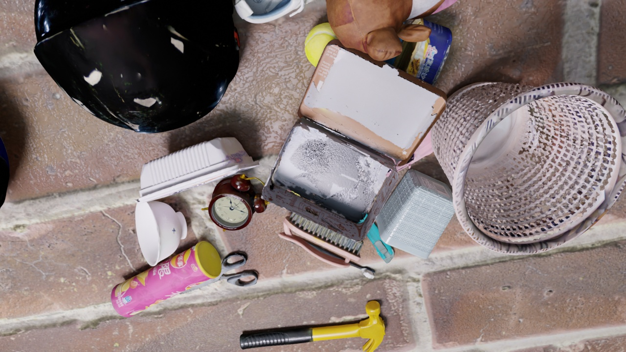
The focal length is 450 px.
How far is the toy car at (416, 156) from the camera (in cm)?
72.4
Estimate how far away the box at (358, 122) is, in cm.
65.5
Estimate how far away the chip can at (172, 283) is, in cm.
84.5
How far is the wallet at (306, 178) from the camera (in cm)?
75.7
